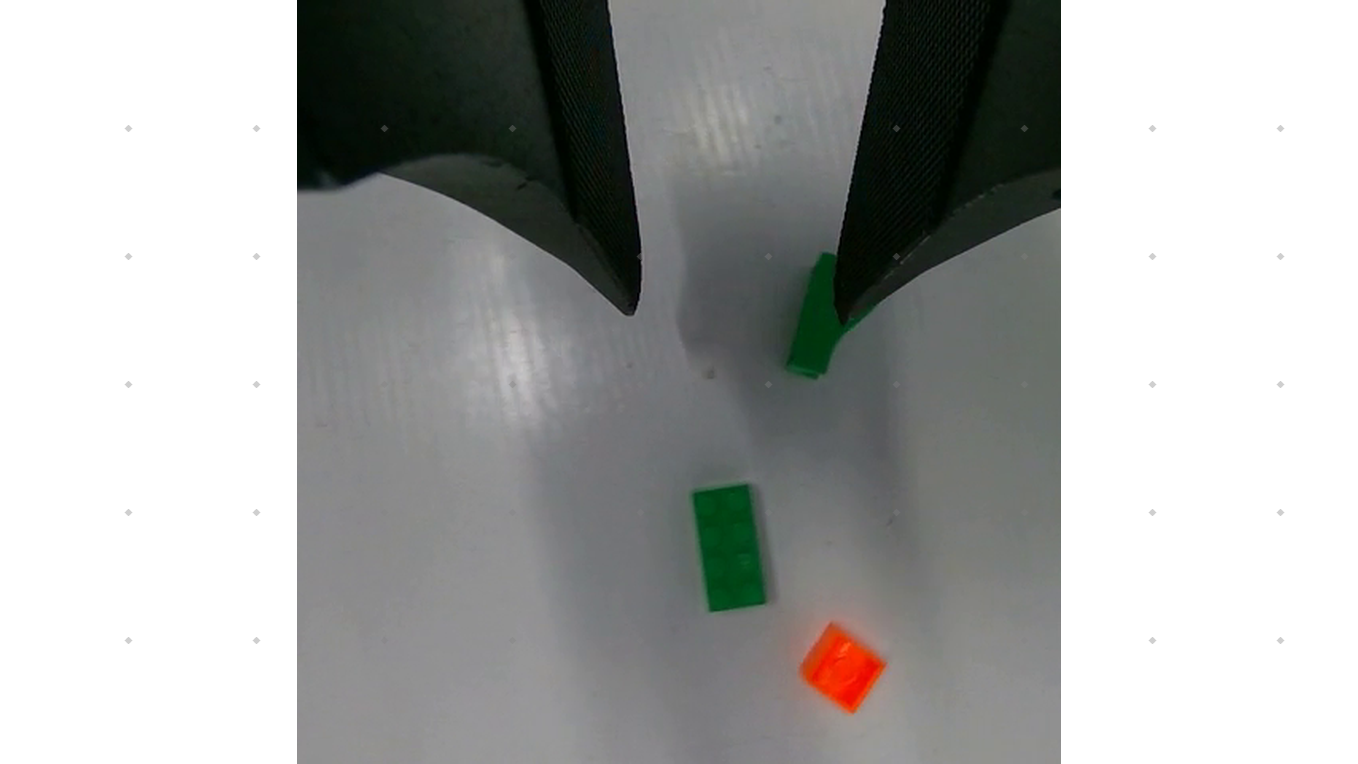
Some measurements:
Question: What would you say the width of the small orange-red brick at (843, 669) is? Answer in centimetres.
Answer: 1.8 centimetres

